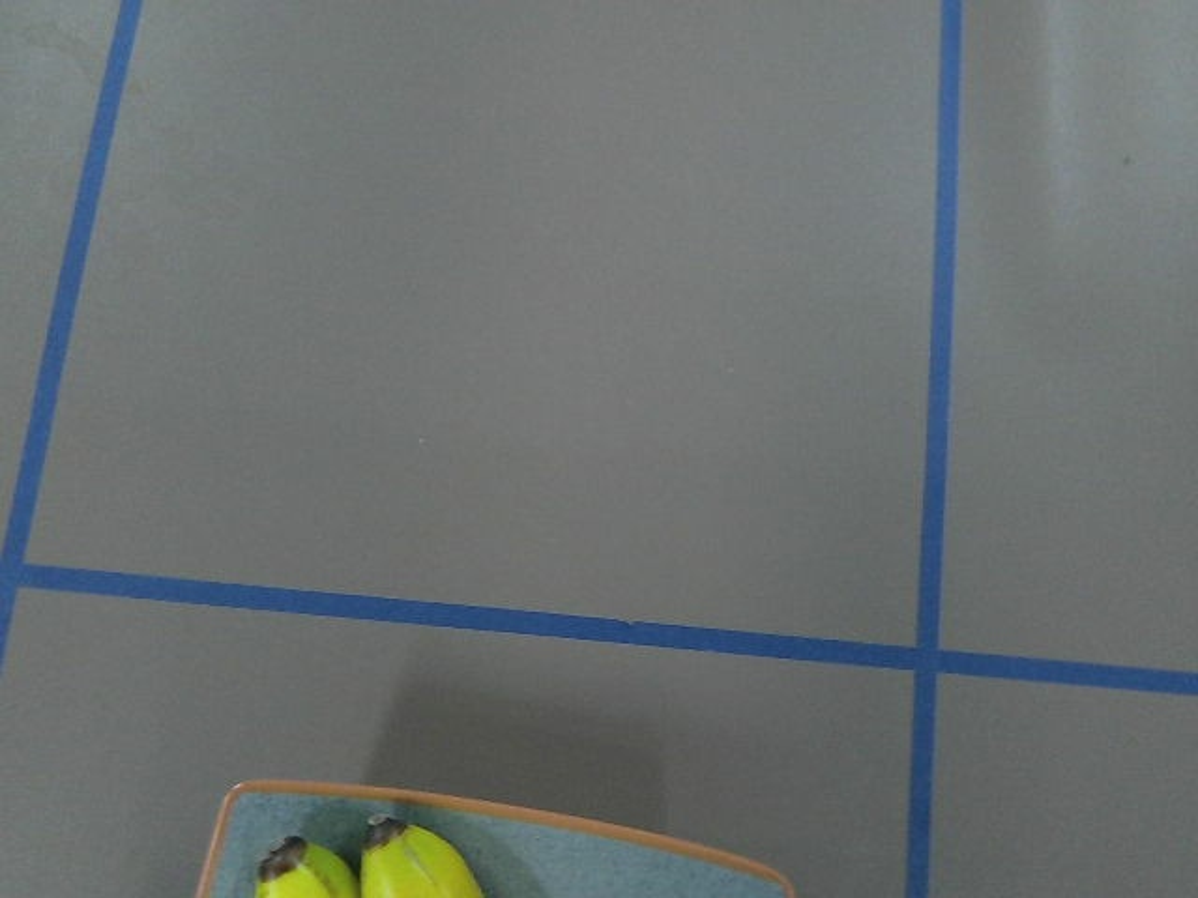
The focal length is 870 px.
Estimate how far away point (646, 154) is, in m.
0.42
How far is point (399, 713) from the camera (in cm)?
37.6
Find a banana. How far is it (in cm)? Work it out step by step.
Location: (409, 861)
Edges: (362, 855), (461, 855)
Apparent span = 461 - 362 = 99 px
Real span: about 3.5 cm
Distance = focal length * real span / apparent span = 870 * 3.5 / 99 = 30.8 cm
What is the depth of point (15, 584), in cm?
37.6
